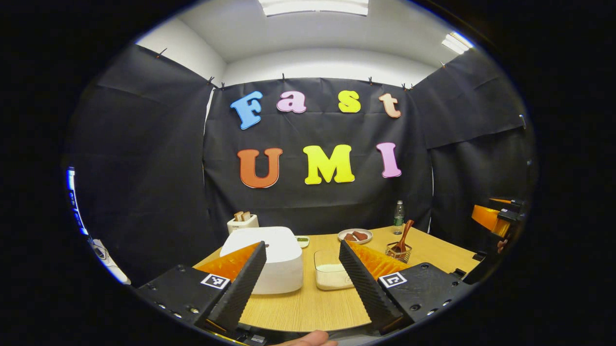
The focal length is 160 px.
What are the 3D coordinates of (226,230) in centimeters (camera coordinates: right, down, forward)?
(-58.9, 46.6, 94.0)

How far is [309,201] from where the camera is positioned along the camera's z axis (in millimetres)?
1012

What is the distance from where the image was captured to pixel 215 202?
0.951 meters

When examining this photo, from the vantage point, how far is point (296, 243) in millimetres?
399

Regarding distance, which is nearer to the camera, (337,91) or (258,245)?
(258,245)

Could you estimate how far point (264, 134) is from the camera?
1051 mm

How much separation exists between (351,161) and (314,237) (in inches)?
24.90

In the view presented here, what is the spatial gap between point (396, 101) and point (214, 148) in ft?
5.126

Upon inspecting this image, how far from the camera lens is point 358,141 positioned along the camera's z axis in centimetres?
108.1

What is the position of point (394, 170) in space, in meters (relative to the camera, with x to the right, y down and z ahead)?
(0.631, -0.021, 1.013)

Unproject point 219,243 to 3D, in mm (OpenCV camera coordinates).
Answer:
(-669, 605, 922)

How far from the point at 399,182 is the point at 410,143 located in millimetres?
392

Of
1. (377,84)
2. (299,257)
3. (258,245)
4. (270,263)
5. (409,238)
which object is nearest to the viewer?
(258,245)

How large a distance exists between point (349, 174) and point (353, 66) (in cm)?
125.8

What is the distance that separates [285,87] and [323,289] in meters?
1.414

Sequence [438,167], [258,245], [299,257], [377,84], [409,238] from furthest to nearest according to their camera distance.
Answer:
[377,84]
[438,167]
[409,238]
[299,257]
[258,245]

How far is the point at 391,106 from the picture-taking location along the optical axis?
1.084 metres

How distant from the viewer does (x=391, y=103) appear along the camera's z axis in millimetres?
1086

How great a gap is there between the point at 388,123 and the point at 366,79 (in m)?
0.566

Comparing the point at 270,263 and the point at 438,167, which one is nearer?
the point at 270,263

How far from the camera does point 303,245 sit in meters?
0.726

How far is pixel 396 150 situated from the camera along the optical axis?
3.396 feet
